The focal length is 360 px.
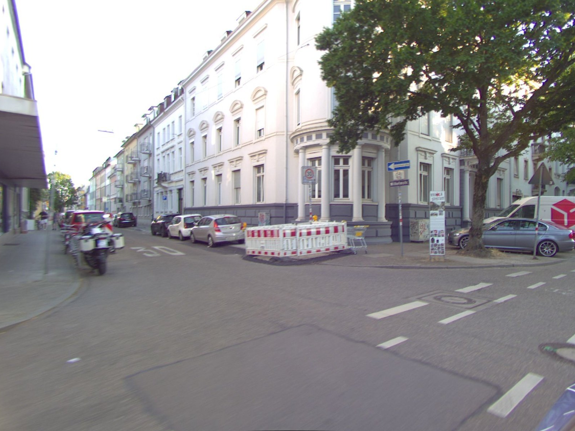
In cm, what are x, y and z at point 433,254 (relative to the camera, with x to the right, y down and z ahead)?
(517, 133, 1253)

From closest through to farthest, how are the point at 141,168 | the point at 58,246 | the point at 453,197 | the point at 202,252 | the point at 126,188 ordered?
1. the point at 202,252
2. the point at 58,246
3. the point at 453,197
4. the point at 141,168
5. the point at 126,188

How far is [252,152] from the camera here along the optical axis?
2125 centimetres

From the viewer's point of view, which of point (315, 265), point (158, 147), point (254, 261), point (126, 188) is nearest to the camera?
point (315, 265)

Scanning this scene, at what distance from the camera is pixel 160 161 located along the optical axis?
131 feet

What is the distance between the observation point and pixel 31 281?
789 centimetres

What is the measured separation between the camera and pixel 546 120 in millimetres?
14775

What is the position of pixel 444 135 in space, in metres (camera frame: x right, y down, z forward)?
(9.24, -4.50, 20.78)

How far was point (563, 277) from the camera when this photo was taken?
8.65 m

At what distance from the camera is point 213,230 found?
17000 mm

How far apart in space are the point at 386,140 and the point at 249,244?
847 cm

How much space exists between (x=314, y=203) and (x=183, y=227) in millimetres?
8693

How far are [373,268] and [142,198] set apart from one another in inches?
1527

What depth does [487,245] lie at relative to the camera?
1277cm

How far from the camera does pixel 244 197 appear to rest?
22481 millimetres

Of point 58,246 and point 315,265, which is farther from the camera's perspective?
point 58,246

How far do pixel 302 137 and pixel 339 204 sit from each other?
367 cm

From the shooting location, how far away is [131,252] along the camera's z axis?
14.3 m

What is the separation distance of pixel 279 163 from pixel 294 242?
7.95m

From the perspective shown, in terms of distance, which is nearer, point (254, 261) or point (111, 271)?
point (111, 271)

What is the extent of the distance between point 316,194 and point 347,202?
66.2 inches

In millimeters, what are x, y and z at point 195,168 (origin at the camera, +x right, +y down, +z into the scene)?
(-7817, -3865, 30274)

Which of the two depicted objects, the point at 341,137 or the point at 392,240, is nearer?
the point at 341,137
